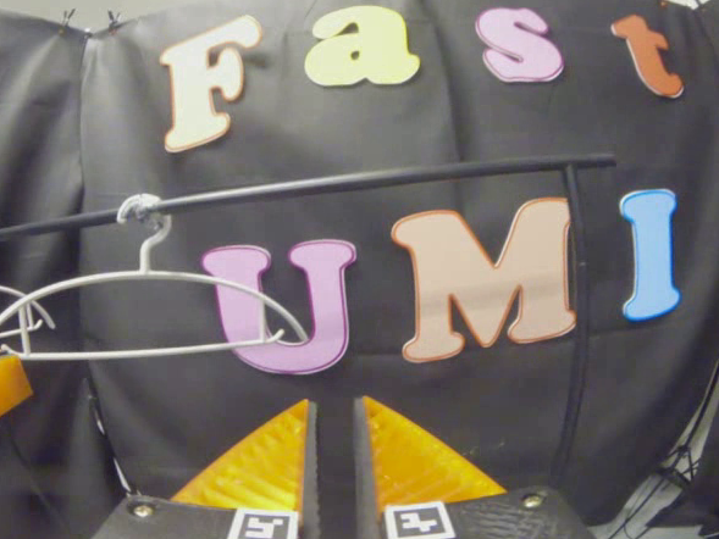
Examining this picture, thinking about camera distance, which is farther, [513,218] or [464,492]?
[513,218]

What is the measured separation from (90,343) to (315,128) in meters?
0.72

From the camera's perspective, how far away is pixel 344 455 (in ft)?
2.29

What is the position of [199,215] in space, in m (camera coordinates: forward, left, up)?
(0.707, 0.311, 0.117)

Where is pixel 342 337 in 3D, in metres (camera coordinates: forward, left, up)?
(0.696, 0.029, -0.140)

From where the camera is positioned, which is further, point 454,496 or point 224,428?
point 224,428

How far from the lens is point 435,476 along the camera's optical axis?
0.10 meters

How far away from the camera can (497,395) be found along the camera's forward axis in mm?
678

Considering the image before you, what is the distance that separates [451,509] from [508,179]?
67.2 cm

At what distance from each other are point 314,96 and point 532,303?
1.962 feet

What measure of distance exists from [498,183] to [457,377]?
405mm

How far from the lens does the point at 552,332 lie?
653 mm

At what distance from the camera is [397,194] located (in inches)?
26.35

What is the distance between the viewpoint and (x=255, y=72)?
68.8 cm

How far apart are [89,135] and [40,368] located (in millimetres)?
613

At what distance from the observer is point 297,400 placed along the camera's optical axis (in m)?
0.70

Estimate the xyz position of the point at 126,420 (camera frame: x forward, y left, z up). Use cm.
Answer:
(71.7, 52.0, -40.7)

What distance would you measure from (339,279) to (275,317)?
148 millimetres

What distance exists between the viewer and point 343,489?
0.70 m

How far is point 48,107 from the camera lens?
611 millimetres
